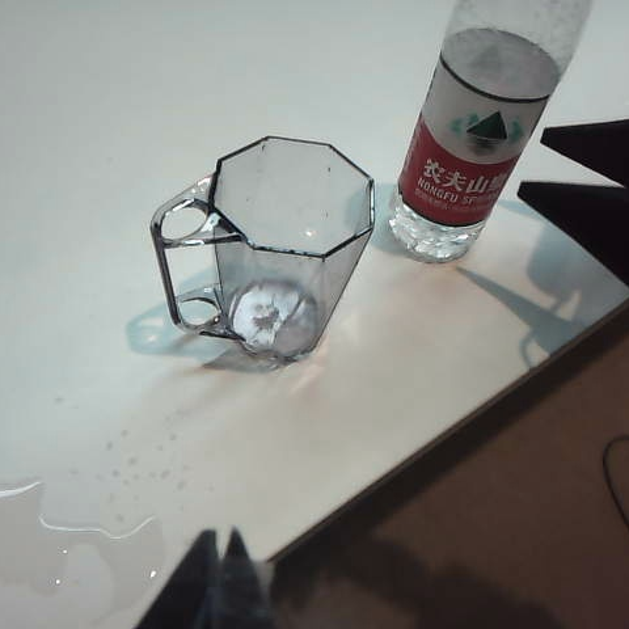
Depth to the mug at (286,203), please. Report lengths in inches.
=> about 13.0 in
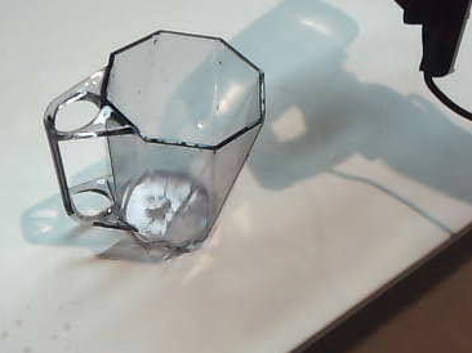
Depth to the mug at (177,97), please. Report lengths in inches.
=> about 13.0 in
